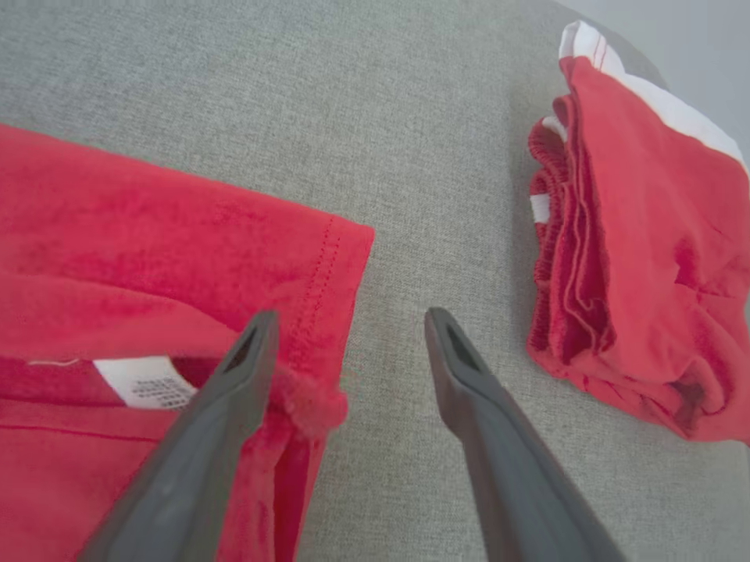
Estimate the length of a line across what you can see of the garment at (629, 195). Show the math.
Actual size ≈ 17.4 cm
Edge pixels: (612, 50), (657, 422)
Apparent size = √((657 - 612)² + (422 - 50)²) = 375 px
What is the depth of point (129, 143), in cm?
14.8
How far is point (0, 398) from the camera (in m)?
0.12
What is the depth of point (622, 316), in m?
0.13
